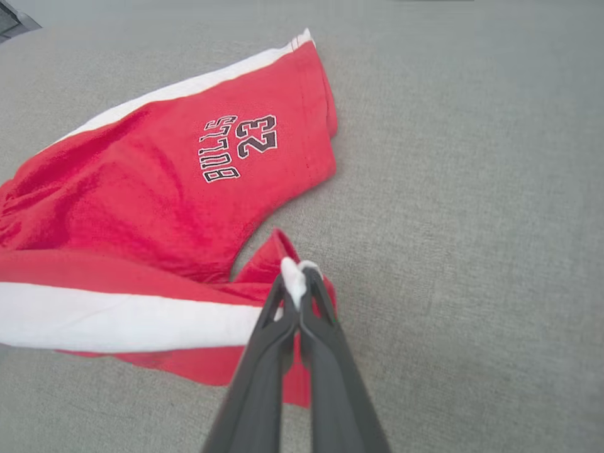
**Point [448, 34] and point [78, 116]: which of them is farther from the lens?**
point [78, 116]

**Of the two, point [444, 388] and point [243, 121], which one is farther back?**
point [243, 121]

**how much farther is point [537, 33] compared to point [411, 327]**
about 0.061 metres

**How far away from the viewer does point [219, 58] sit?**
about 0.296 metres

**Straight-line distance, point [448, 34] to point [78, 116]?**
about 0.360 metres

**Using depth, how far is point [444, 388] from point [411, 327]?**
about 0.032 metres

